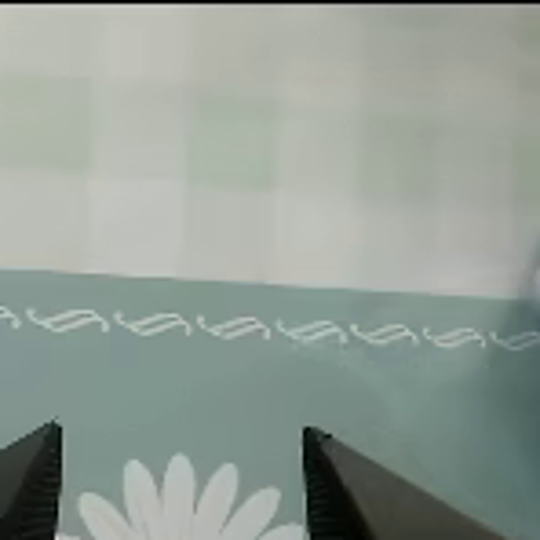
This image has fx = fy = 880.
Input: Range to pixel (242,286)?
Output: About 36.2 centimeters.
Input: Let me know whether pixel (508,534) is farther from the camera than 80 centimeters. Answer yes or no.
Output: No.
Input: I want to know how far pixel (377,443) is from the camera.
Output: About 37.8 centimeters.
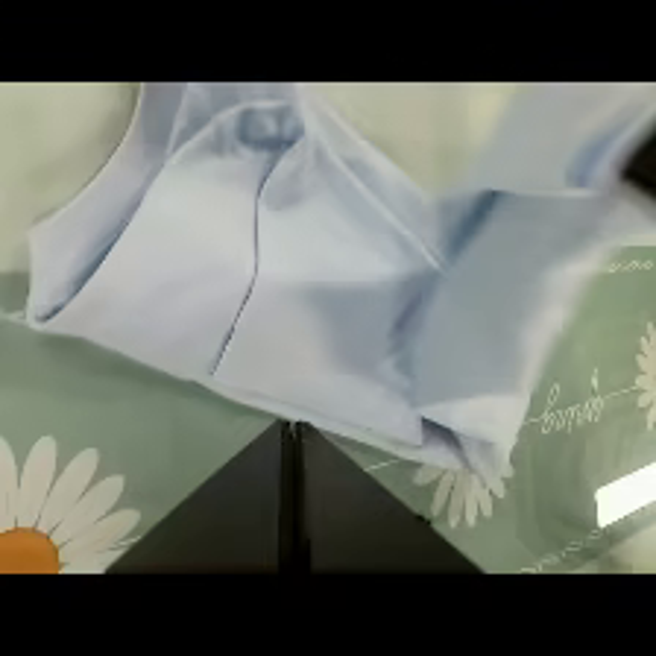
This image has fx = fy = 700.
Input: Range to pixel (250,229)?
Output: About 38.4 centimeters.
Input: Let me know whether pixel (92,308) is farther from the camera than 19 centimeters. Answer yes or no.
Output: Yes.
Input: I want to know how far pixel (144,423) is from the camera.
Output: About 33.9 centimeters.
